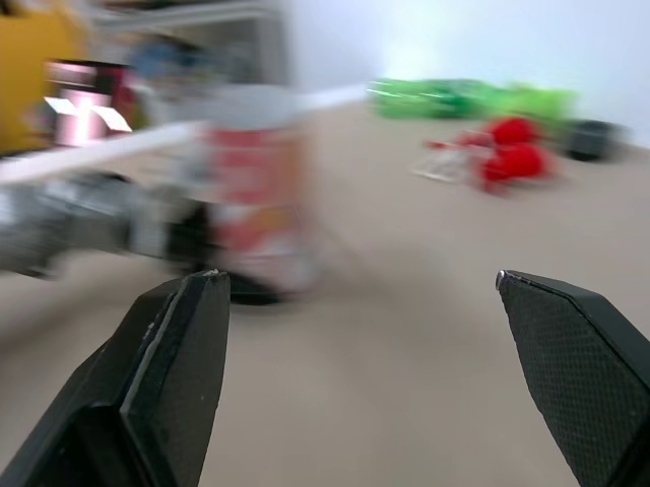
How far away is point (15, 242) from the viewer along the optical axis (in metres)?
0.281

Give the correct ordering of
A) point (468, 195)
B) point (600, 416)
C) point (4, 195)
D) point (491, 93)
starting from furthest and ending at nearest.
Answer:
point (491, 93), point (468, 195), point (4, 195), point (600, 416)

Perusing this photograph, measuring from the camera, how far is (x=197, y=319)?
72 mm

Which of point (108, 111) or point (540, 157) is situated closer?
point (540, 157)

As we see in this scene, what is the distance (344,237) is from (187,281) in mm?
304

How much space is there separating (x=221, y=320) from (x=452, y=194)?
0.392 meters

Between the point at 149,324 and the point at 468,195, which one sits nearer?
the point at 149,324

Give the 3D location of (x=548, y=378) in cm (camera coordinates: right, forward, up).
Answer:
(4.5, 7.9, -2.8)

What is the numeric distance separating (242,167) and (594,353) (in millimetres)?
237

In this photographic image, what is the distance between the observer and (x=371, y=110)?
770 mm

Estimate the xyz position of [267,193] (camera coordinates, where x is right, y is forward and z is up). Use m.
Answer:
(-0.043, 0.279, 0.036)

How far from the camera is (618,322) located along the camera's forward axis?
0.221 feet

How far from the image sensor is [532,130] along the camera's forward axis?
52.9 cm

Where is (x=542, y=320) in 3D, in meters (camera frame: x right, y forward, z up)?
(0.045, 0.082, -0.016)

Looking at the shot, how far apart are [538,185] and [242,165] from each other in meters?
0.347

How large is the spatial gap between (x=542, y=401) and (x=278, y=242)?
0.234 meters

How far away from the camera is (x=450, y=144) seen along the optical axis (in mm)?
562

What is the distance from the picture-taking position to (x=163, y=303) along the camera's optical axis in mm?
70

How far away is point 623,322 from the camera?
0.221ft

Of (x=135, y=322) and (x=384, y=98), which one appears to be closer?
(x=135, y=322)

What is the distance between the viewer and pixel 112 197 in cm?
30.1

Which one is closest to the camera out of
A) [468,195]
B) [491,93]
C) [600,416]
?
[600,416]
